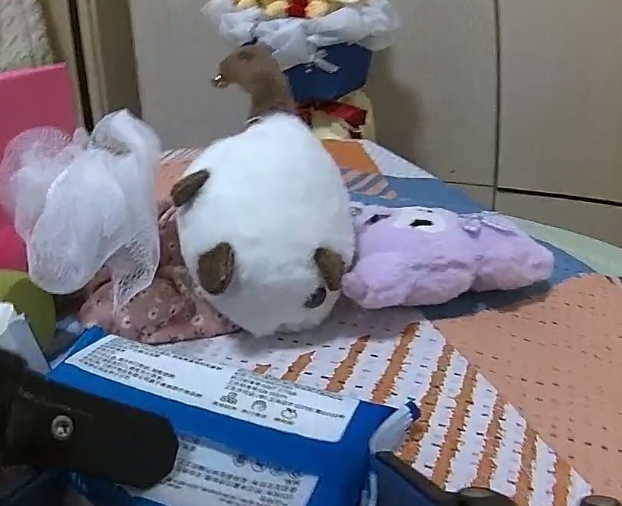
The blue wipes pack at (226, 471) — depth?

approx. 5.0 inches

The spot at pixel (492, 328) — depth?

approx. 9.5 inches

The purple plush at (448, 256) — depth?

approx. 9.1 inches

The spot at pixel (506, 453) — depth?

approx. 6.5 inches

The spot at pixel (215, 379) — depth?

approx. 6.2 inches

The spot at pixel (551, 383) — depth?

approx. 8.0 inches

